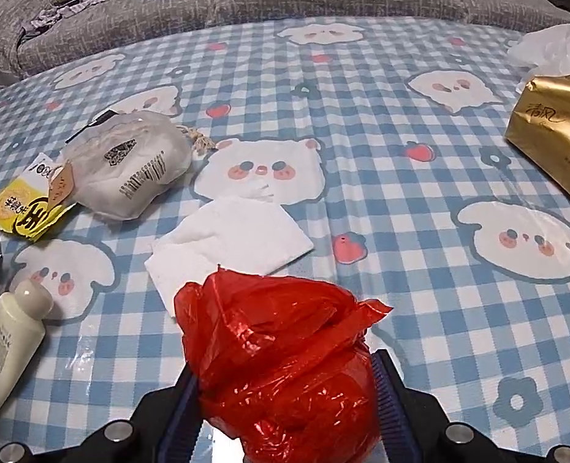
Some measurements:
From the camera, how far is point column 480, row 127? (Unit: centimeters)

30.8 cm or so.

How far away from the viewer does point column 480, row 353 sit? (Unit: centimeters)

Roughly 18.2 cm from the viewpoint.

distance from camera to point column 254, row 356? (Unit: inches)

Somewhere near 3.6 in.

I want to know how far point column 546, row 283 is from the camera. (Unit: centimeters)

Point column 546, row 283 sits about 20.5 cm away.

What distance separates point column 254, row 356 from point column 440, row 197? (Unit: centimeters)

Looks like 21.2 cm.

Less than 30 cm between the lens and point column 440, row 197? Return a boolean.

true

